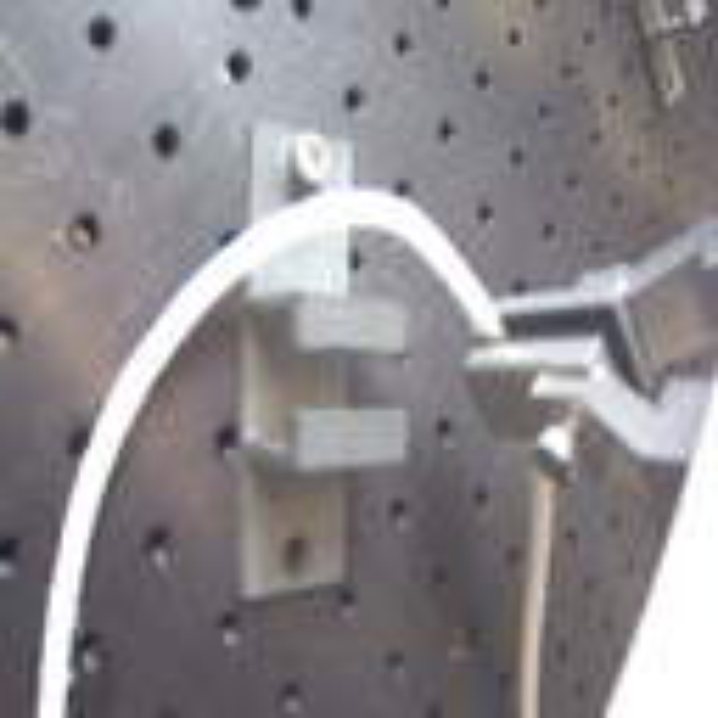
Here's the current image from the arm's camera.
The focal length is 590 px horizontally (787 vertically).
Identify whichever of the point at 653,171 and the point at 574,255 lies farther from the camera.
The point at 653,171.

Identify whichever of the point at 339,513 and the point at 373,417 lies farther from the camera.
The point at 339,513.

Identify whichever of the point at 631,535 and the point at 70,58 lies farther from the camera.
The point at 631,535.

